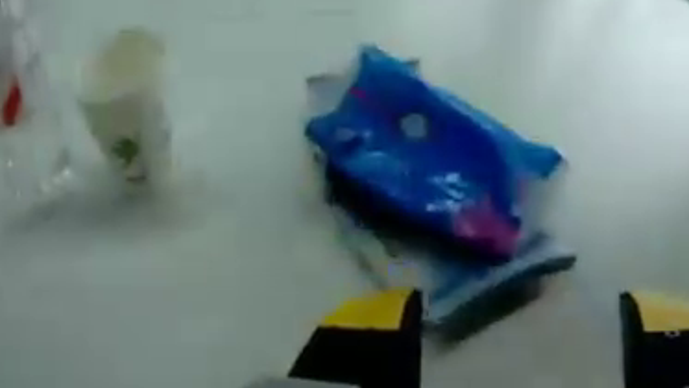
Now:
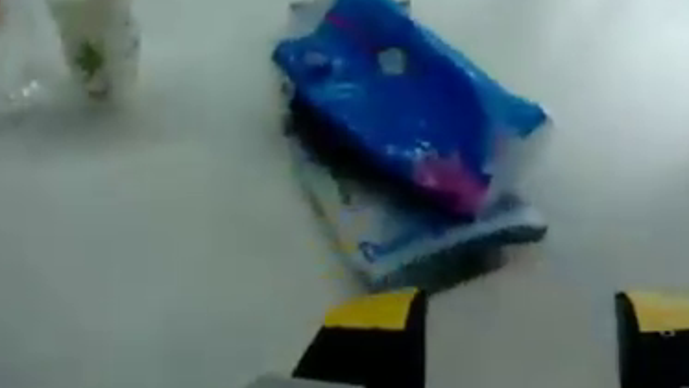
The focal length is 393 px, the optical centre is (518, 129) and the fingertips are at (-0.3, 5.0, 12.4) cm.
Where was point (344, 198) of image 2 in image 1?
[391, 255]
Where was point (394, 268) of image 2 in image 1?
[449, 311]
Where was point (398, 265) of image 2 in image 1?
[451, 307]
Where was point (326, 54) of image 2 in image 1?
[355, 128]
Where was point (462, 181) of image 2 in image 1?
[496, 227]
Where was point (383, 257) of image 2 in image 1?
[437, 302]
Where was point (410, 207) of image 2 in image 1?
[450, 257]
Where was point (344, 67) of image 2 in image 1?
[373, 138]
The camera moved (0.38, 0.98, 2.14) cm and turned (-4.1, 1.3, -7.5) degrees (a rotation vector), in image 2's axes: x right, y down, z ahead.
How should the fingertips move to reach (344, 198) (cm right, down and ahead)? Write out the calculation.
Match in image 1: (391, 255)
Lens distortion: too large to triangulate
Estimated depth ≈ 17.3 cm
Right of the camera ≈ -8.3 cm
Down from the camera ≈ 3.3 cm
Offset = (right, down, depth) − fingertips = (-8.3, 3.3, 17.3) − (-0.3, 5.0, 12.4) = (-8.0, -1.7, 4.9) cm
Is that point where the fingertips would close? no
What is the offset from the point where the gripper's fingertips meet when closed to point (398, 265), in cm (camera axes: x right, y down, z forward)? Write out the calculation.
Match in image 1: (451, 307)
Lens distortion: too large to triangulate
Estimated depth ≈ 15.0 cm
Right of the camera ≈ -5.0 cm
Down from the camera ≈ 5.6 cm
Offset = (right, down, depth) − fingertips = (-5.0, 5.6, 15.0) − (-0.3, 5.0, 12.4) = (-4.7, 0.6, 2.6) cm
Is that point where the fingertips would close? no
